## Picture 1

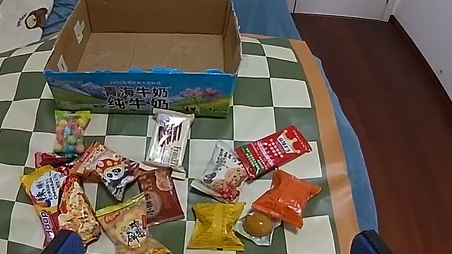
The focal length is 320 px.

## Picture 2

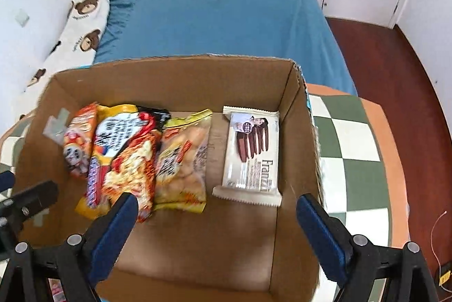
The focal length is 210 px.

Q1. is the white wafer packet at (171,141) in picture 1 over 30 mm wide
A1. yes

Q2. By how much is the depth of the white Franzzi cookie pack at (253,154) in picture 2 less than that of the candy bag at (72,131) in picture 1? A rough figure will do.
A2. 347 mm

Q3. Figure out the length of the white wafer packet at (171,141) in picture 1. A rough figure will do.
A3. around 107 mm

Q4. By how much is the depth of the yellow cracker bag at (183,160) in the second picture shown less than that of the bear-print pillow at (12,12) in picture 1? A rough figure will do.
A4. 1063 mm

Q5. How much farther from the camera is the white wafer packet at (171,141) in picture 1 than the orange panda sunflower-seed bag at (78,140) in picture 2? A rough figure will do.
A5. 342 mm

